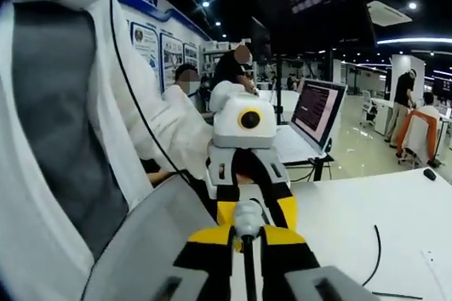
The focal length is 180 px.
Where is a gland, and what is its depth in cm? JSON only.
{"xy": [247, 216], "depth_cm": 12.0}
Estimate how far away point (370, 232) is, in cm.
40.9
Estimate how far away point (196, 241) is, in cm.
8.4
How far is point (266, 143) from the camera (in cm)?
22.7
